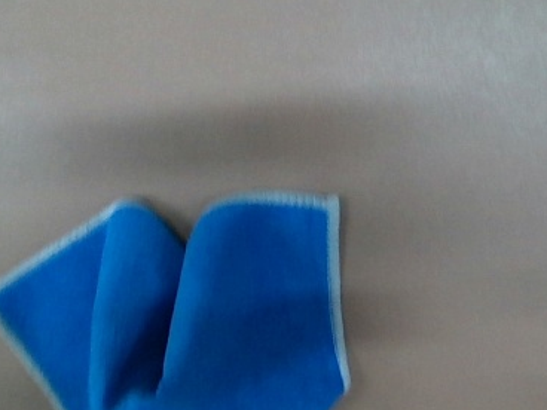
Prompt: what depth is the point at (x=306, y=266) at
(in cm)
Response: 28.6 cm.

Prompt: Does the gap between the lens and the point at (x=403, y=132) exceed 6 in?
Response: Yes.

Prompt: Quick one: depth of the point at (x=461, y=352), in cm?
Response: 28.6 cm.

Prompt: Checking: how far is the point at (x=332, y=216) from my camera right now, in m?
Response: 0.283 m.

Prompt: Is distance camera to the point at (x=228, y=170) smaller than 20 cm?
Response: No.

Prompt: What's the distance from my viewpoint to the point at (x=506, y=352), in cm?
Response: 28.3 cm.

